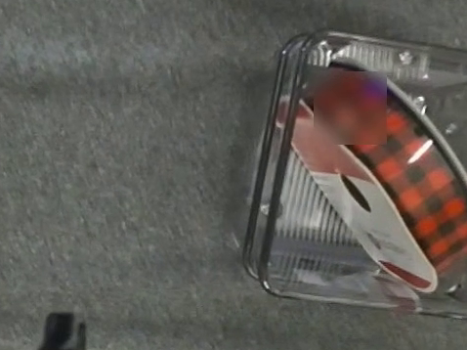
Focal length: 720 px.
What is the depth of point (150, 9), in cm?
34.6
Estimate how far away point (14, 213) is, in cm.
36.1
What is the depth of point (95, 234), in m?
0.368
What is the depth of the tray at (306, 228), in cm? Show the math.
Real size ≈ 10.7 cm
Edges: (371, 307), (415, 44)
Apparent size = √((415 − 371)² + (307 − 44)²) = 267 px
Depth = focal length × real size ÷ apparent size = 720 × 10.7 ÷ 267 = 28.9 cm
